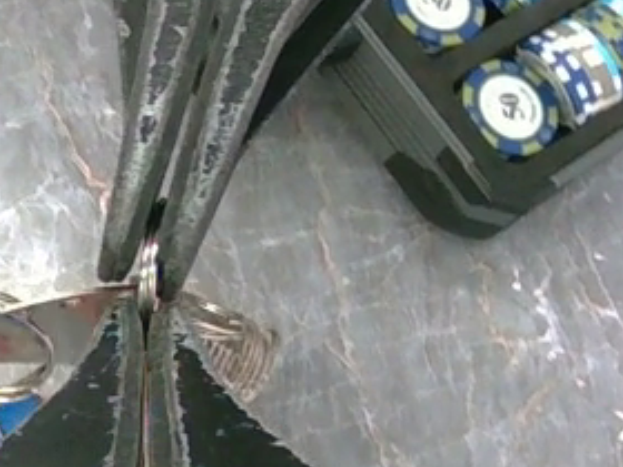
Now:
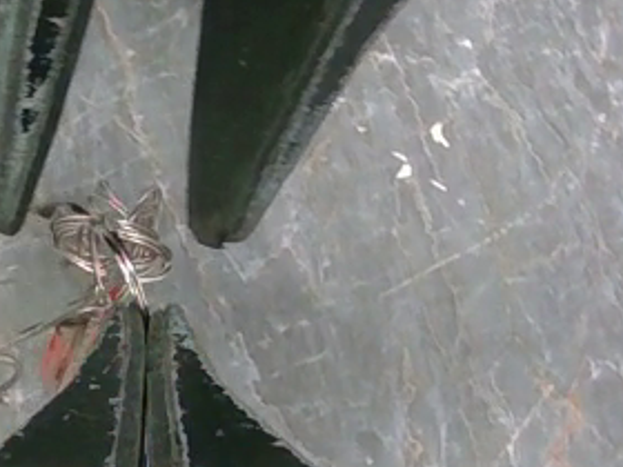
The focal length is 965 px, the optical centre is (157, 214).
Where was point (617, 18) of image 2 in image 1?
out of view
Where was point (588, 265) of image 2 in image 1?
out of view
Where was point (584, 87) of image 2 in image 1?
out of view
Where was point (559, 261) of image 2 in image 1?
out of view
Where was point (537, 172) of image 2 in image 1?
out of view
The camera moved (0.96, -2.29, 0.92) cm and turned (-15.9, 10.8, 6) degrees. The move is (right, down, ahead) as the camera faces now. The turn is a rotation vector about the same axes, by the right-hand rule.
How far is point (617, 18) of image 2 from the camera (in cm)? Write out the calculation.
Match in image 1: out of view, so can't triangulate
Depth by eye ≈ 46.1 cm
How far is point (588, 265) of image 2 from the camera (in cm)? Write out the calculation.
Match in image 1: out of view, so can't triangulate
Depth by eye ≈ 43.6 cm
